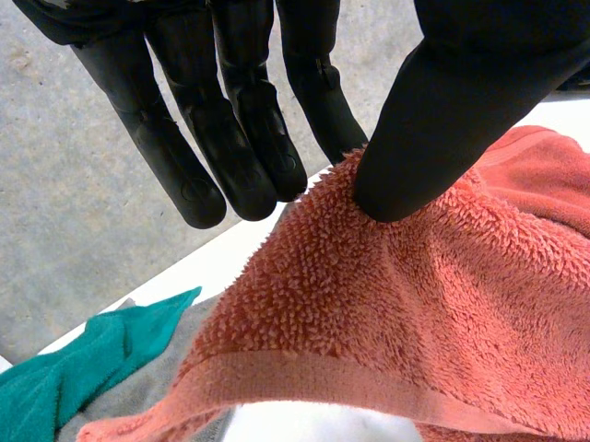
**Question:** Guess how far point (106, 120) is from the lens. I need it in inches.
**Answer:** It's 23.6 inches away.

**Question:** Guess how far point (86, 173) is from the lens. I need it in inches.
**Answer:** It's 24.0 inches away.

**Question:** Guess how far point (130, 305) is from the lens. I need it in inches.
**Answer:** It's 25.0 inches away.

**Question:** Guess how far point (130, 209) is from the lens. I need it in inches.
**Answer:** It's 25.9 inches away.

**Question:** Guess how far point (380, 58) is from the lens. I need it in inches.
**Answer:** It's 31.4 inches away.

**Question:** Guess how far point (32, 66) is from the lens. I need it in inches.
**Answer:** It's 21.0 inches away.

